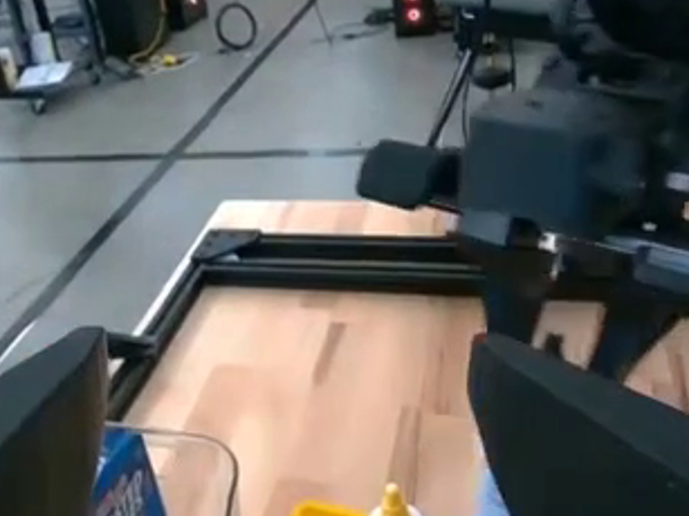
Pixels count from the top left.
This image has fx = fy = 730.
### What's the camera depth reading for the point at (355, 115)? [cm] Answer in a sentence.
Along the camera's viewing axis, the point at (355, 115) is 334.6 cm out.

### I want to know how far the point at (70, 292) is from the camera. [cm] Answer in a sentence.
The distance between the lens and the point at (70, 292) is 231.2 cm.

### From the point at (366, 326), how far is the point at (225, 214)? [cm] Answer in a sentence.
The distance from the point at (366, 326) to the point at (225, 214) is 28.4 cm.

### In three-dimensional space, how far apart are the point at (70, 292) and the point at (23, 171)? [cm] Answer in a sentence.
Measured in 3D, the distance from the point at (70, 292) to the point at (23, 171) is 117.0 cm.

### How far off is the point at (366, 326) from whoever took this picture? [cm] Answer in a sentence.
From where the picture was taken, the point at (366, 326) is about 65.4 cm away.

